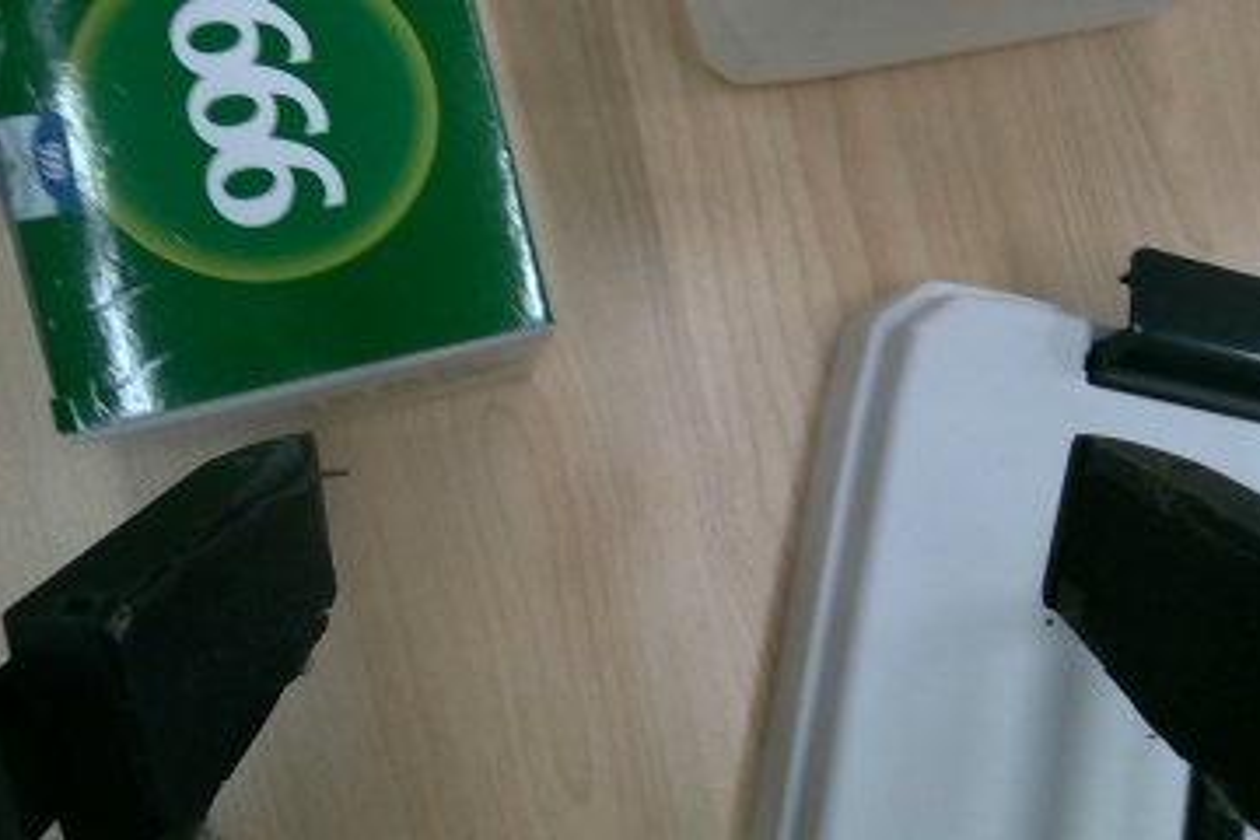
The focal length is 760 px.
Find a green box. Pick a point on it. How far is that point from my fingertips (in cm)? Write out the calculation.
Where the fingertips would meet: pixel (685, 463), depth ~ 11.2 cm
Green box: pixel (253, 159), depth ~ 11.6 cm
Forward = object depth - fingertip depth = 11.6 - 11.2 = 0.4 cm
Right of the fingertips ~ -6.6 cm
Down from the fingertips ~ -4.6 cm
Straight-line distance = sqrt(forward**2 + right**2 + down**2) = sqrt(0.4**2 + (-6.6)**2 + (-4.6)**2) = 8.1 cm
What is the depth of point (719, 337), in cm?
20.6
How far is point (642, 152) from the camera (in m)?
0.20
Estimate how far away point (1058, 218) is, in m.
0.23
